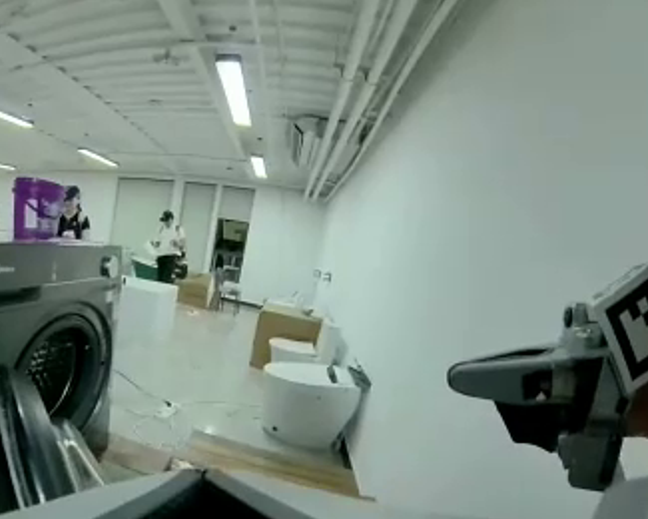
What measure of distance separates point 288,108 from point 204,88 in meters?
0.941

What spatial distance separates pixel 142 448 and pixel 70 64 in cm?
353.4

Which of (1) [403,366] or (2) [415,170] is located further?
(2) [415,170]

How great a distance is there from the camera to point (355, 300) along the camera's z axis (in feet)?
9.425

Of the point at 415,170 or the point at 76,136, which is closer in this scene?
the point at 415,170

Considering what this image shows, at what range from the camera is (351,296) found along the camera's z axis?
9.852ft

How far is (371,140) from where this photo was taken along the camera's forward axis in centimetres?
331.0

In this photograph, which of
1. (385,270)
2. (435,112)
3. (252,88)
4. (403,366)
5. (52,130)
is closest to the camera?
(403,366)

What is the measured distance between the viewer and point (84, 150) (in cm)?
398.8

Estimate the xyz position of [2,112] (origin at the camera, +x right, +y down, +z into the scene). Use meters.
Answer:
(-3.536, -2.132, 2.226)

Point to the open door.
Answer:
[22,434]

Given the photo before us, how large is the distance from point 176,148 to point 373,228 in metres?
3.762

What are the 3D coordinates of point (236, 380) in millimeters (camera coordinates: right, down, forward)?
(-748, 1094, 2525)

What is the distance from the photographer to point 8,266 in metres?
0.344

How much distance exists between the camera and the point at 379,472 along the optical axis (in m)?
1.379

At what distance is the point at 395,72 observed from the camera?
2230 millimetres

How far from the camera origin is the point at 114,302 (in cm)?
76.9

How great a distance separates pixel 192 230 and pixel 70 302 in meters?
4.574
